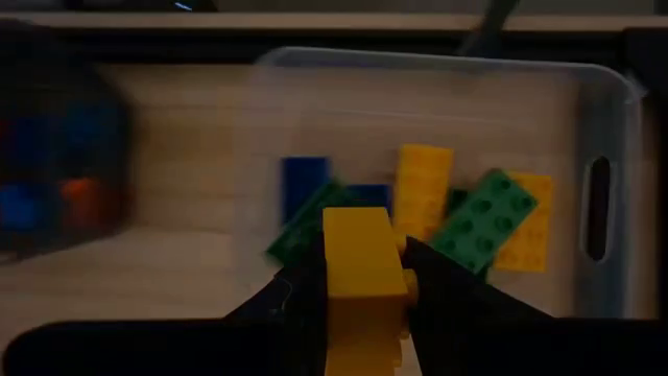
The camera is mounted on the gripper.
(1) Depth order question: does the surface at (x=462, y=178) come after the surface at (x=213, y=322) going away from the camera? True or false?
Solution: true
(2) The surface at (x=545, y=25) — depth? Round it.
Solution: 0.23 m
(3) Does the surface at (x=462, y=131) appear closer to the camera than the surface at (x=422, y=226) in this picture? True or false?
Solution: false
